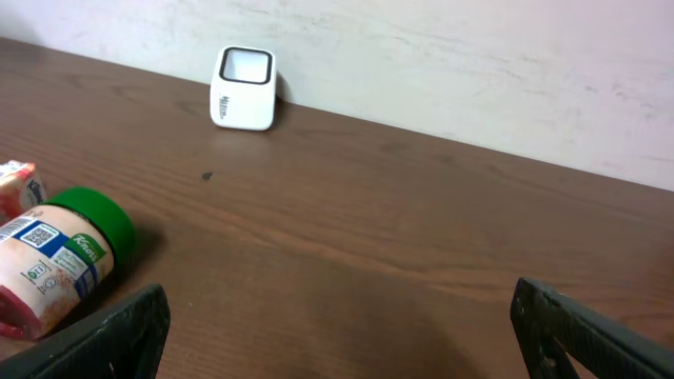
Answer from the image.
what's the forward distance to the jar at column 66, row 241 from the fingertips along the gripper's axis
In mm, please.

In the pointing direction, the distance still to close between the jaws and the jar at column 66, row 241 is 104 millimeters.

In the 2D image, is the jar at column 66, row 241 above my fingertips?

Yep.

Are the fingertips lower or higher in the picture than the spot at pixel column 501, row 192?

The fingertips are lower in the picture.

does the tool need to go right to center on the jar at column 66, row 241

nope

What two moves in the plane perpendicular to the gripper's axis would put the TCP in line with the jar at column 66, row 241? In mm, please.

To center the jar at column 66, row 241 on the tool axis, the gripper moves 167 millimeters left and 46 millimeters down.

